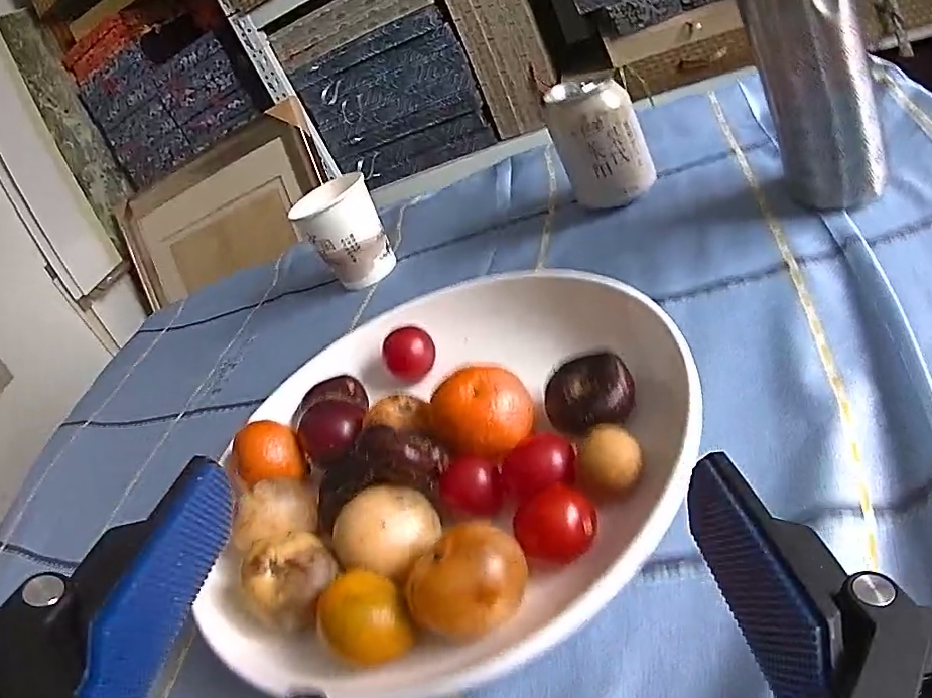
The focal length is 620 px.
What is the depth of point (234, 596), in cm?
24.8
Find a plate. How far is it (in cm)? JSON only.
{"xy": [659, 329], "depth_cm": 26.3}
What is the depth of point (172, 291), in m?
1.536
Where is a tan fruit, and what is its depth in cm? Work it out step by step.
Pixel: (607, 459)
Opposite edges: (591, 488), (629, 432)
Size in pixels = sqrt((629 - 591)**2 + (488 - 432)**2) = 68 px
Physical size ~ 2.5 cm
Depth = focal length * physical size / size in pixels = 620 * 2.5 / 68 = 22.8 cm
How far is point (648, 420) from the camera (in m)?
0.245
